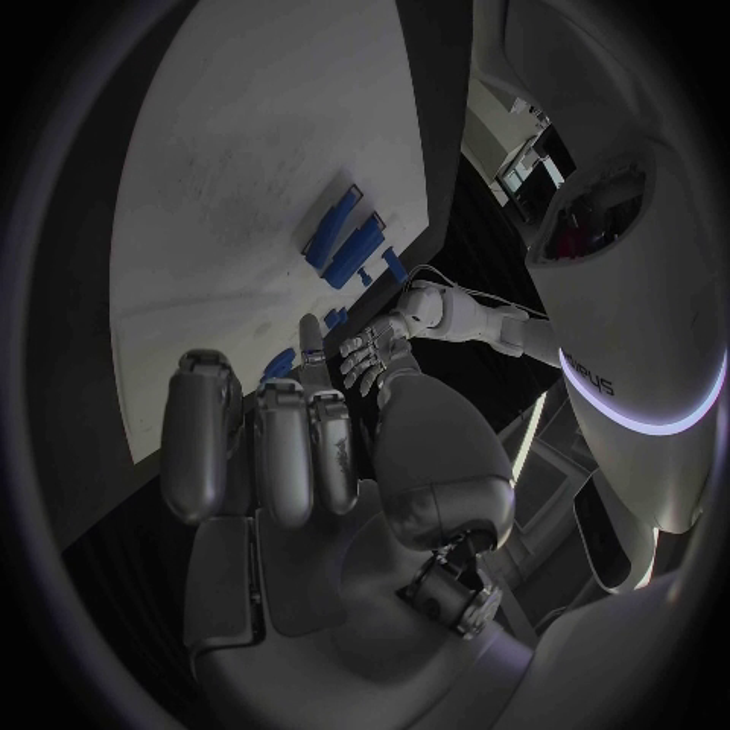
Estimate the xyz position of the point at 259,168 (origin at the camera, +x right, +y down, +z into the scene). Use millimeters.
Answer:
(-49, -77, 75)

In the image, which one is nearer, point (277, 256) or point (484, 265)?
point (277, 256)

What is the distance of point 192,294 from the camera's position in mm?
97

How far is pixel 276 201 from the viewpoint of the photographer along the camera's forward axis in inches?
3.94

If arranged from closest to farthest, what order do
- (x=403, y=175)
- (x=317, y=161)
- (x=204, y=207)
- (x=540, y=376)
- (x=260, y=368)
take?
(x=204, y=207) → (x=317, y=161) → (x=403, y=175) → (x=260, y=368) → (x=540, y=376)

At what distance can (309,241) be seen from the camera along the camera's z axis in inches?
6.04

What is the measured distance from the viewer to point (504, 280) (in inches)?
45.05

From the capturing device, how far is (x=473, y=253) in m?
1.180

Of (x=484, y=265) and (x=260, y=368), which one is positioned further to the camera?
(x=484, y=265)

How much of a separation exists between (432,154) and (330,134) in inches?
5.50

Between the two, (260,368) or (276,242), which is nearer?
(276,242)

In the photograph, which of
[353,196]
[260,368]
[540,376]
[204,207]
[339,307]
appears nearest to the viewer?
[204,207]

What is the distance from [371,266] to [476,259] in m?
1.257

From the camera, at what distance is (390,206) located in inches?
7.68

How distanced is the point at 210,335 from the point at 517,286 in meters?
1.595

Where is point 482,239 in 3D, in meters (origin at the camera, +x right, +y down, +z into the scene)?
(0.829, -0.668, 1.130)

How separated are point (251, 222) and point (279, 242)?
0.105 feet

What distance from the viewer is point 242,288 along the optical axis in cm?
13.4

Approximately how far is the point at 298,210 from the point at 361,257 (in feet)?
0.216

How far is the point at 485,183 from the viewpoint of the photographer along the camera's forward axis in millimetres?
1000

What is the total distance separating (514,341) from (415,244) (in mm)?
368

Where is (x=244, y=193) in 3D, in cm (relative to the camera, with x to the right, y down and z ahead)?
(-5.8, -6.9, 8.0)

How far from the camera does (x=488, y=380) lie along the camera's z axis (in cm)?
132.1
